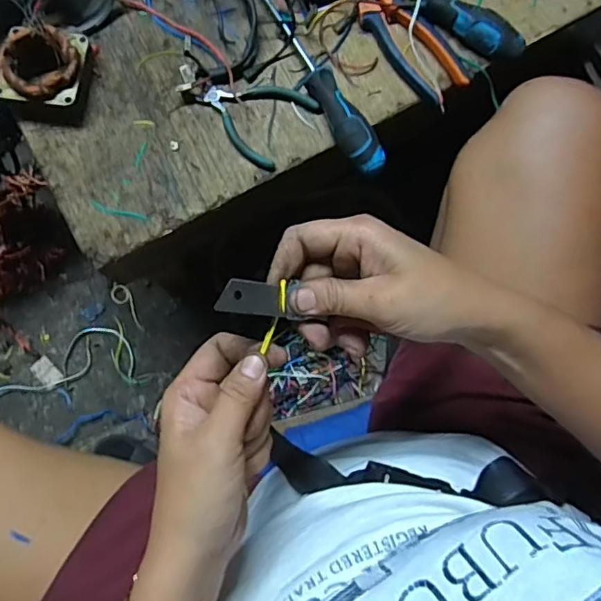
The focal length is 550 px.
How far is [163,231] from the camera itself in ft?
1.652

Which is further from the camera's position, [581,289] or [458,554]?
[581,289]

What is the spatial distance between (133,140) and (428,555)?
0.424m

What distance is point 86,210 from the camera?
500 mm

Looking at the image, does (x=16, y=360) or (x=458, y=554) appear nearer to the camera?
(x=458, y=554)

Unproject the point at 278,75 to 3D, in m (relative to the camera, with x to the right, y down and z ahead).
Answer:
(-0.022, -0.225, 0.530)

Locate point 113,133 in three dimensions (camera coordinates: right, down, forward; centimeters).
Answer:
(-18.2, -16.2, 51.3)

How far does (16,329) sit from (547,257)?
70.5 cm

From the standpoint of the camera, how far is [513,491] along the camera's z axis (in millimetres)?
371

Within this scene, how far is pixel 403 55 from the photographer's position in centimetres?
52.4

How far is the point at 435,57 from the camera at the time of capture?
535mm

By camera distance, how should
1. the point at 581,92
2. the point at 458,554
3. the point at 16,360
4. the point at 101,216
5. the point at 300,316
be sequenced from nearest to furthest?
the point at 458,554 → the point at 300,316 → the point at 581,92 → the point at 101,216 → the point at 16,360

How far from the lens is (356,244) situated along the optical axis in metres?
0.311

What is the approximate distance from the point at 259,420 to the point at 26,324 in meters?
0.608

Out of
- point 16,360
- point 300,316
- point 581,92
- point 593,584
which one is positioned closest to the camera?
point 593,584

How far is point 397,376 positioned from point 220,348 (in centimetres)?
27.1

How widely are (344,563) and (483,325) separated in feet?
0.502

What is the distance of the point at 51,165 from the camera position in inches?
19.79

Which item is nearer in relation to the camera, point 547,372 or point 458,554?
point 458,554

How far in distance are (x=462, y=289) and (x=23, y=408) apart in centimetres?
68.9

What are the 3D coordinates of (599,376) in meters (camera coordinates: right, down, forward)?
(0.168, 0.041, 0.328)

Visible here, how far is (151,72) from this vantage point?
1.715ft

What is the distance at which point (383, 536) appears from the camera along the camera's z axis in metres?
0.335
